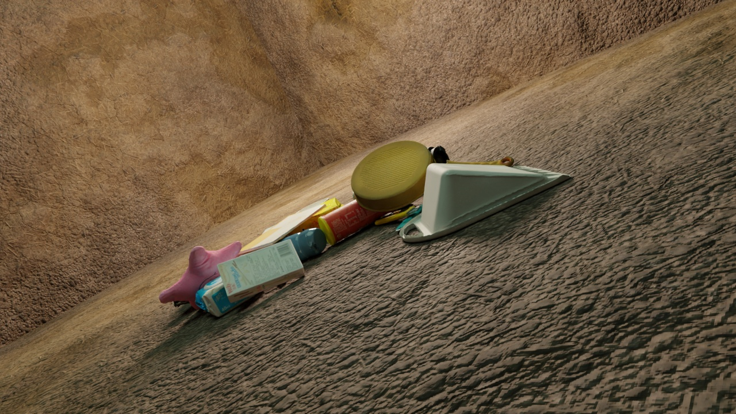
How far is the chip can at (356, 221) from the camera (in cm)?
121.4
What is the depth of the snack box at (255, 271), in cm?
105.6
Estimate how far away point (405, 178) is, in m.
1.122
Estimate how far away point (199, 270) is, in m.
1.125
